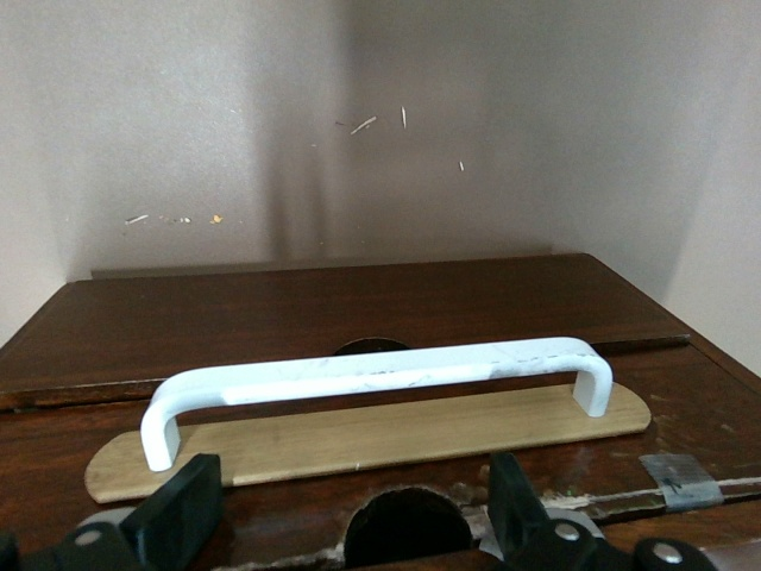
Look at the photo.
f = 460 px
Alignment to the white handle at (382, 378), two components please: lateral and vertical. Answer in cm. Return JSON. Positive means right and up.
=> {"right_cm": 1.0, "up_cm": 3.4}
